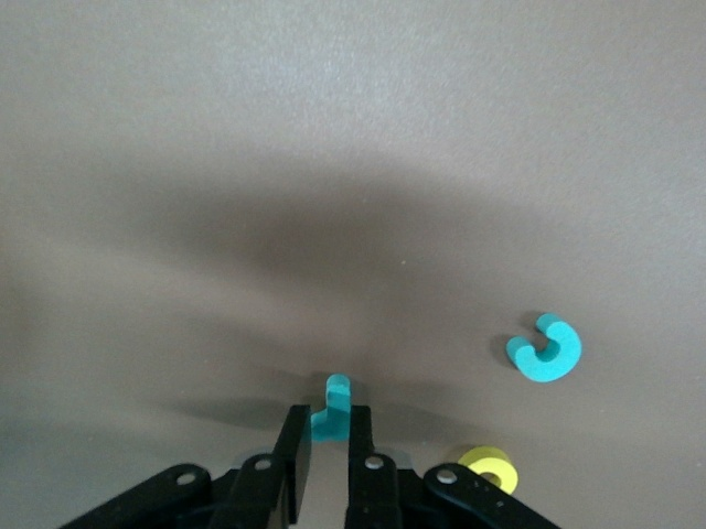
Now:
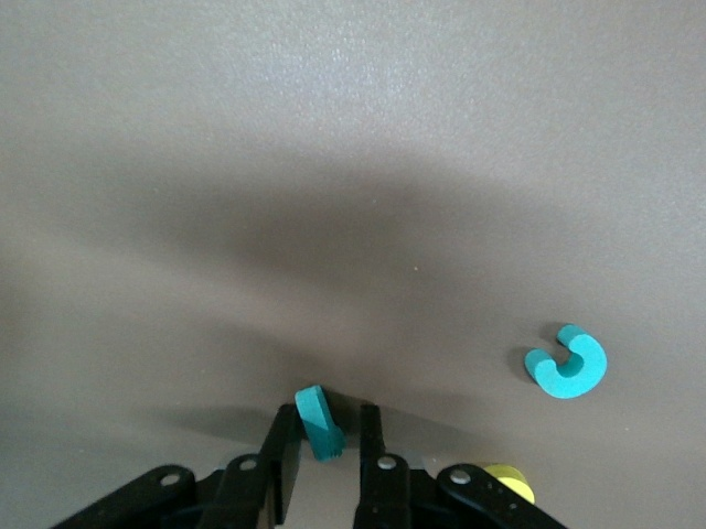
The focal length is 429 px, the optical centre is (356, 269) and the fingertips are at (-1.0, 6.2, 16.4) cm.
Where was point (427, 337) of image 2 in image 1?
[415, 328]
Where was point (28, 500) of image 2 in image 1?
[40, 491]
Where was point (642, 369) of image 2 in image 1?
[615, 354]
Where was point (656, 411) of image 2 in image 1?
[629, 393]
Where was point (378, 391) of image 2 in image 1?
[370, 380]
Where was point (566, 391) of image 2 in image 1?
[544, 375]
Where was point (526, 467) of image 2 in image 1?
[510, 448]
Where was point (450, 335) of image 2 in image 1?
[436, 325]
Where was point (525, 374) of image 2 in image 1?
[507, 360]
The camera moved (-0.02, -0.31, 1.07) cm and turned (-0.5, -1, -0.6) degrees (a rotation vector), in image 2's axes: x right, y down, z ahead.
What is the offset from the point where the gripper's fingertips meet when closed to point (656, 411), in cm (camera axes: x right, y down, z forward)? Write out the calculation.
Same point in image 1: (629, 393)
Lens distortion: small, but the parallax is too slight for a reliable depth
Depth ≈ 15.8 cm
Right of the camera ≈ 11.2 cm
Down from the camera ≈ 5.3 cm
Offset = (right, down, depth) - fingertips = (11.2, 5.3, 15.8) - (-1.0, 6.2, 16.4) = (12.2, -0.9, -0.6) cm
Between the fingers? no
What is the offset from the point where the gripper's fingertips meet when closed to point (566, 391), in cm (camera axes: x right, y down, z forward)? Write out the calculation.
Same point in image 1: (544, 375)
Lens distortion: small
With the camera's turn undone = (544, 375) rotated by (0.5, 1, 0.6) degrees = (551, 374)
Shift in y = 374 - 391 = -17 px
Pixels from centre = 374 - 269 = 105 px
Depth = (focal length * move down - pixels from centre * move ahead) / shift = (429 * (-0.31) - 105 * 1.07) / (-17) = (-132.99 - 112.35) / (-17) = -245.34 / (-17) = 14.4 cm
Right of the camera = (x - centre x) * depth / focal length = (566 - 356) * 14.4 / 429 = 7.0 cm
Down from the camera = (y - centre y) * depth / focal length = (391 - 269) * 14.4 / 429 = 4.1 cm
Offset = (right, down, depth) - fingertips = (7.0, 4.1, 14.4) - (-1.0, 6.2, 16.4) = (8.0, -2.1, -2.0) cm
Between the fingers? no
